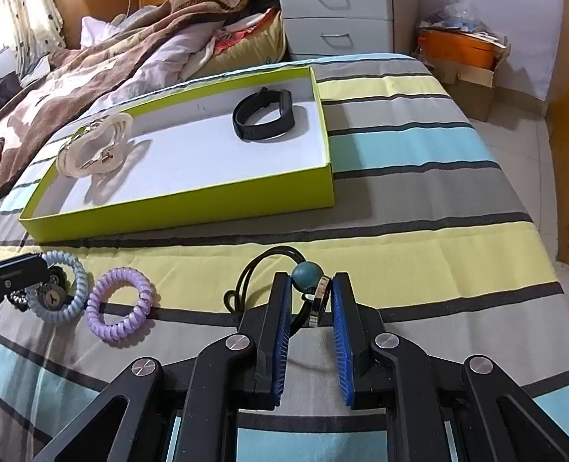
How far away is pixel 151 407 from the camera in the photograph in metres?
0.058

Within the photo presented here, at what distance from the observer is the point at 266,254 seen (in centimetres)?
17.4

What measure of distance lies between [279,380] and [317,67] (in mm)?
340

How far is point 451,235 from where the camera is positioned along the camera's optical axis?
15.6 centimetres

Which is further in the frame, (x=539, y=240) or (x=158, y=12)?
(x=158, y=12)

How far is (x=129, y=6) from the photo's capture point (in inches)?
60.36

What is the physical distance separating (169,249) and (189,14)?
89.9 centimetres

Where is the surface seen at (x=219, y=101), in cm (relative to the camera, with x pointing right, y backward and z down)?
(-6.5, -27.9, -12.6)

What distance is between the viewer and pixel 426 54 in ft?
2.841

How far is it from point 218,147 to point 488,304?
0.227 meters

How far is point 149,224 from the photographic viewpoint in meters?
0.197

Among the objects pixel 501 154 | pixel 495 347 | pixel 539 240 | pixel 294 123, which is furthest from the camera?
pixel 501 154

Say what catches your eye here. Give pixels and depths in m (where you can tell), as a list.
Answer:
- black cord hair tie [261, 260]
- striped table [411, 180]: 0.188 m
- teal bead [308, 274]: 0.122 m

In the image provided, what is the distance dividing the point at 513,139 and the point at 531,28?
49.3cm

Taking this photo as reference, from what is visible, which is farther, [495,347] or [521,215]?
[521,215]

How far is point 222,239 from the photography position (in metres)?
0.188

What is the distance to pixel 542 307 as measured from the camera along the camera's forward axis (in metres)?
0.115

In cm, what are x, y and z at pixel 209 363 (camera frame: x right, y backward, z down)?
(-1.9, -7.2, 3.4)
